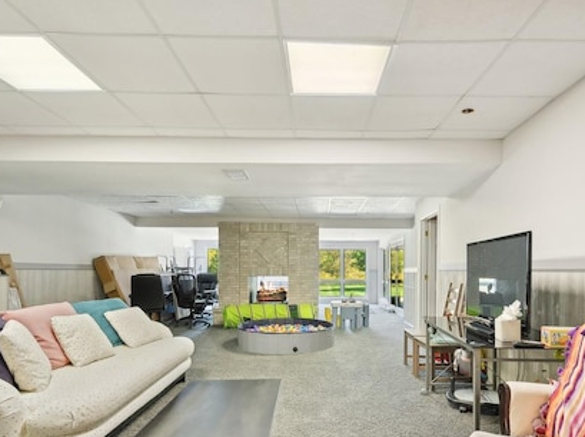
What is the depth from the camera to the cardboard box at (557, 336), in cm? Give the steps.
Opposite edges: (540, 327), (573, 328)
True size parallel to the image plane ~ 21.1 cm
Size in the image = sqrt((573 - 540)**2 + (328 - 327)**2) = 33 px
Focal length ~ 390 px
Distance from the camera = focal length * true size / size in the image = 390 * 21.1 / 33 = 249.4 cm
